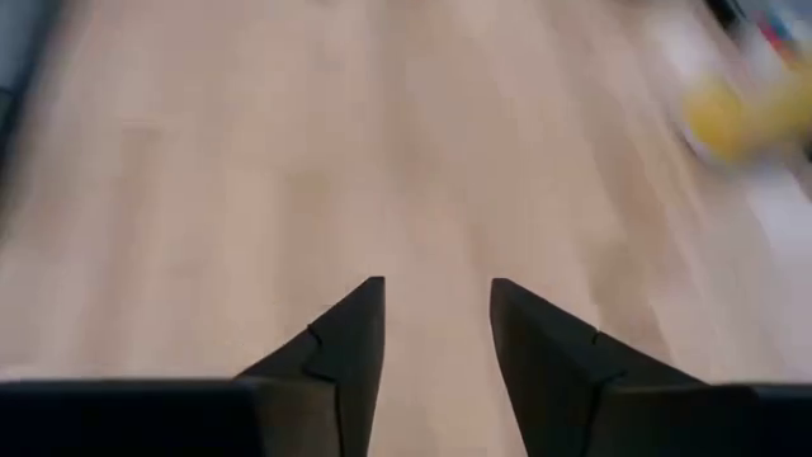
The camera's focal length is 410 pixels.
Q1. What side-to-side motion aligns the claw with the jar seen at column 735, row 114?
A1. The side offset from the fingertips to the jar seen at column 735, row 114 works out to 28.1 centimeters right.

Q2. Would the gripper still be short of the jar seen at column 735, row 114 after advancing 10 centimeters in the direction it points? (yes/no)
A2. yes

